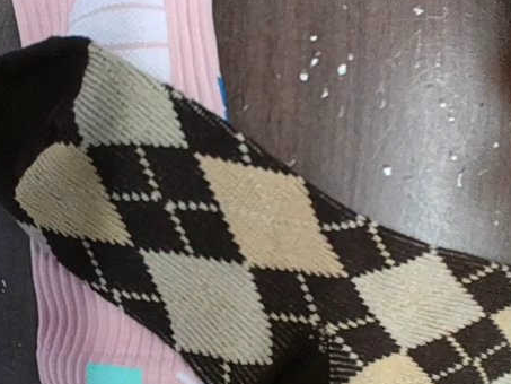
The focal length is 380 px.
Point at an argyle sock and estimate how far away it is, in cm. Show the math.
Position in the image: (306, 310)
Edge pixels: (207, 383), (310, 184)
Size in pixels = sqrt((310 - 207)^2 + (383 - 184)^2) = 224 px
Actual size ≈ 7.6 cm
Distance from the camera = focal length * actual size / size in pixels = 380 * 7.6 / 224 = 12.9 cm
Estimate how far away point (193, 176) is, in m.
0.122
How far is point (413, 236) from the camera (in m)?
0.126
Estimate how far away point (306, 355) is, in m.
0.123
